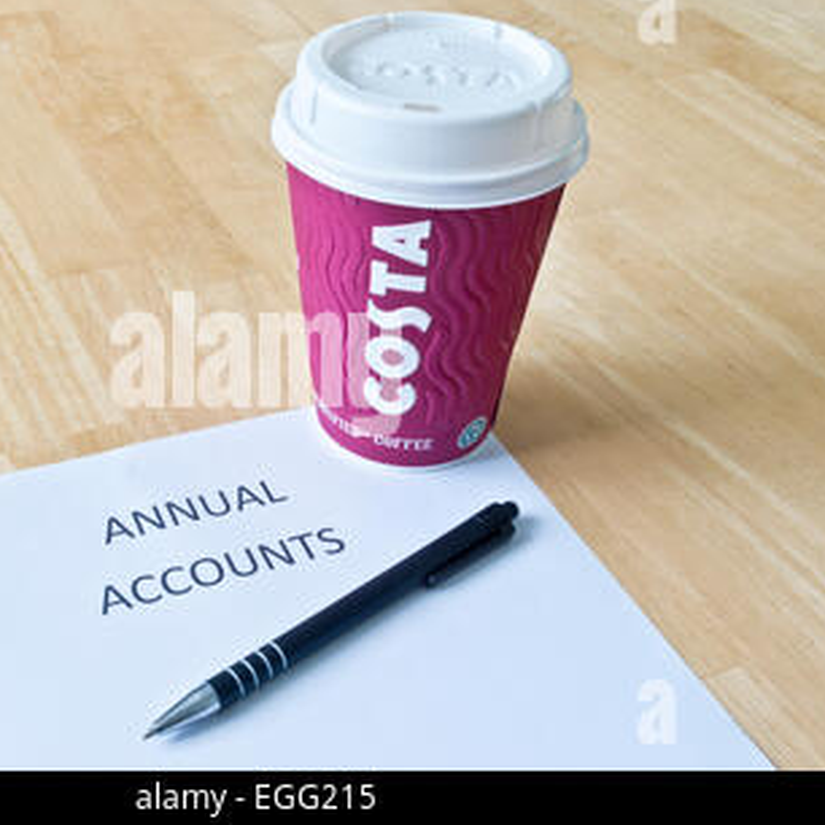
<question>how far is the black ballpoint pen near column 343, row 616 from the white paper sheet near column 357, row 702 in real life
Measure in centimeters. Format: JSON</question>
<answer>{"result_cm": 2.8}</answer>
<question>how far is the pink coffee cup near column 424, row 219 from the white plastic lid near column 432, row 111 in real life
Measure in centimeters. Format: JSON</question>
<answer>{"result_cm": 3.2}</answer>
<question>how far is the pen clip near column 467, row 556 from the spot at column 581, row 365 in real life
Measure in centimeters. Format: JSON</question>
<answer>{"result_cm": 11.8}</answer>
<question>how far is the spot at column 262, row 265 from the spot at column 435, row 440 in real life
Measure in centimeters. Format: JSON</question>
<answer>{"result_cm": 14.0}</answer>
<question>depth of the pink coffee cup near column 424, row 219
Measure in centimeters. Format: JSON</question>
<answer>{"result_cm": 51.4}</answer>
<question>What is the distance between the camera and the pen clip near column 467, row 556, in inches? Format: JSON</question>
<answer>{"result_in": 21.1}</answer>
